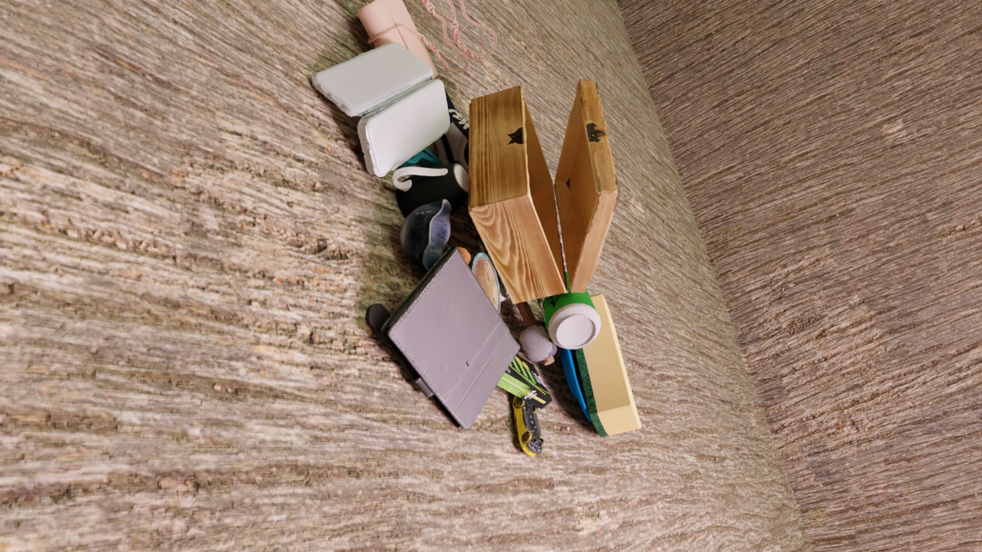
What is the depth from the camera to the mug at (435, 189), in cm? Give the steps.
Edge pixels: (395, 193), (469, 179)
True span parallel to the image plane ≈ 11.4 cm
Apparent span = sqrt((469 - 395)^2 + (193 - 179)^2) = 75 px
Focal length ≈ 700 px
Distance = focal length * true span / apparent span = 700 * 11.4 / 75 = 106.4 cm
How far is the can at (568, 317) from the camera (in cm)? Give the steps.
Edge pixels: (544, 321), (601, 321)
True span parallel to the image plane ≈ 9.6 cm
Apparent span = 601 - 544 = 57 px
Distance = focal length * true span / apparent span = 700 * 9.6 / 57 = 117.9 cm
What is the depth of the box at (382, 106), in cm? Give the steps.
Edge pixels: (359, 54), (420, 151)
True span parallel to the image plane ≈ 17.4 cm
Apparent span = sqrt((420 - 359)^2 + (151 - 54)^2) = 115 px
Distance = focal length * true span / apparent span = 700 * 17.4 / 115 = 105.9 cm
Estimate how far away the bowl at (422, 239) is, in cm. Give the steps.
Edge pixels: (446, 199), (420, 266)
True span parallel to the image plane ≈ 10.6 cm
Apparent span = sqrt((446 - 420)^2 + (266 - 199)^2) = 72 px
Distance = focal length * true span / apparent span = 700 * 10.6 / 72 = 103.1 cm
